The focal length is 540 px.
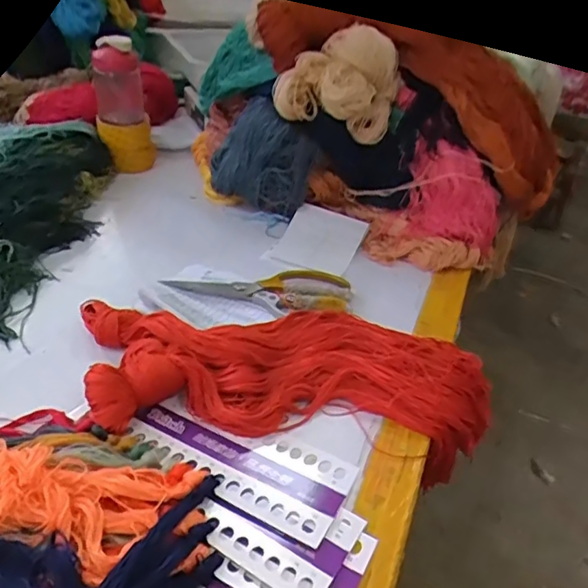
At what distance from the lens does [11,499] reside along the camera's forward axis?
1.196 ft

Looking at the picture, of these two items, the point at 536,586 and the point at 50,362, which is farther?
the point at 536,586

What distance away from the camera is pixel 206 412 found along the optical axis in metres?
0.476

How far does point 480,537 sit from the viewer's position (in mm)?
1126

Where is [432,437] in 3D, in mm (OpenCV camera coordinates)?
(124, 129, 489)

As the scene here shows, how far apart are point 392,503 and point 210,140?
65.2 centimetres

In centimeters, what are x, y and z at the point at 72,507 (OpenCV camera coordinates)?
(-15.2, 14.7, 37.4)

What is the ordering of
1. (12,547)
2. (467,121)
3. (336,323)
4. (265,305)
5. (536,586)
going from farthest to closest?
(536,586)
(467,121)
(265,305)
(336,323)
(12,547)

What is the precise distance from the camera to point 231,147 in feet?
2.585

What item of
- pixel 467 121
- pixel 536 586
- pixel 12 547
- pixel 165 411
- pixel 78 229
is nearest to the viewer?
pixel 12 547

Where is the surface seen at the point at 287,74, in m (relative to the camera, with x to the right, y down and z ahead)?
(-0.009, -0.294, 0.729)

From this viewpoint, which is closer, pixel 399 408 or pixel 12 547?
pixel 12 547

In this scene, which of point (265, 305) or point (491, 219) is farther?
point (491, 219)

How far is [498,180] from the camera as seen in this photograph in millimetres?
807

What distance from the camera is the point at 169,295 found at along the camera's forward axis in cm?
61.8

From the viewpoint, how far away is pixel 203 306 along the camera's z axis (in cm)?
61.8

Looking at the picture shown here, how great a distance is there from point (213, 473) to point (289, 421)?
0.084m

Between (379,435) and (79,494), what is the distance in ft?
0.828

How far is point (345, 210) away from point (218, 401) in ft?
1.409

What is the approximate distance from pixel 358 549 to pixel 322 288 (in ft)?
1.027

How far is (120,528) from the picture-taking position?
0.378 m

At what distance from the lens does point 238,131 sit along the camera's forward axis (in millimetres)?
777

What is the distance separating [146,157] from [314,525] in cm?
69.6
